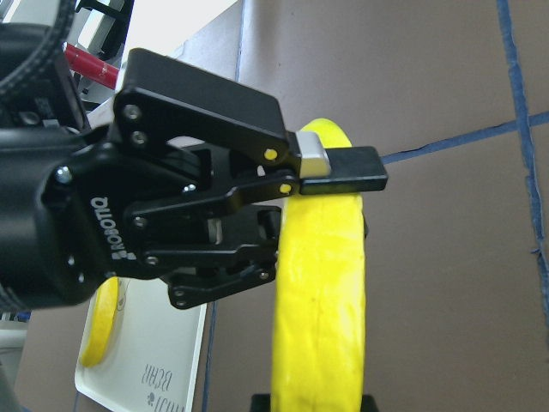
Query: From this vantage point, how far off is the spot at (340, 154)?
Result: approximately 16.7 centimeters
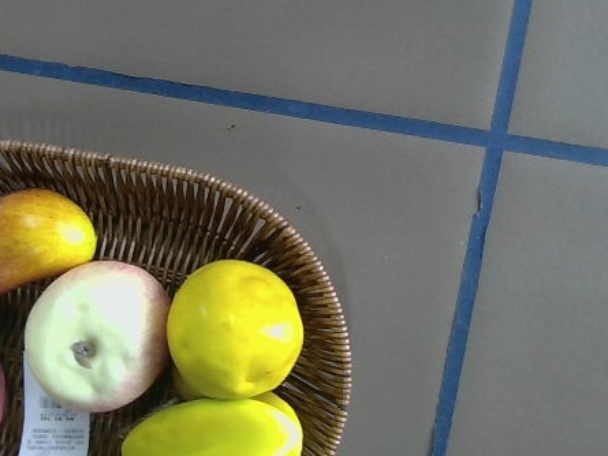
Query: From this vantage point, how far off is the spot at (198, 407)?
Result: approximately 33.6 centimeters
